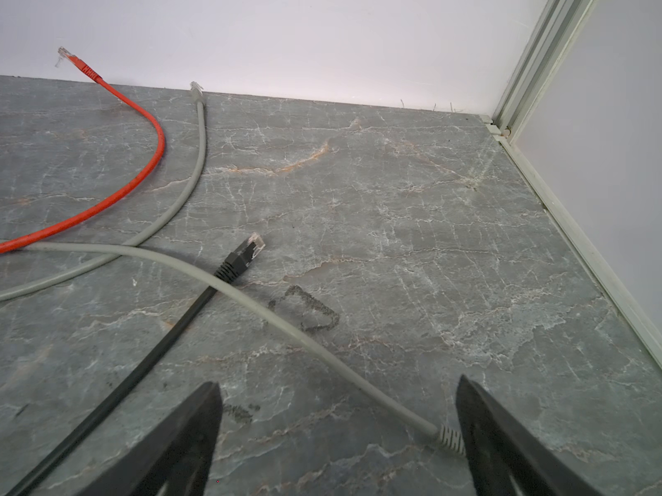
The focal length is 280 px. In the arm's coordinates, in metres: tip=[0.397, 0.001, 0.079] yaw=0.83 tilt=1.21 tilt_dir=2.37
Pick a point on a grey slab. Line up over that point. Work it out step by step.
Grey slab: at (418, 262)
Spot straight below the gripper: (328, 436)
Error right in the image: about 0.071 m
Error up in the image: about 0.109 m
Image right, in the arm's axes = (cos(yaw), sin(yaw)) = (cos(0.83), sin(0.83)) = (0.675, 0.738)
Image up, in the arm's axes = (-sin(yaw), cos(yaw)) = (-0.738, 0.675)
Move = error right * image right + error up * image up = 0.071 * (0.675, 0.738) + 0.109 * (-0.738, 0.675) = (-0.033, 0.126) m
Goal = tip + move = (0.397, 0.001) + (-0.033, 0.126) = (0.364, 0.127) m
Length of the move = sqrt((-0.033)^2 + 0.126^2) = 0.130 m
Already lined up (within 0.02 m)? 0.130 >= 0.02, so no
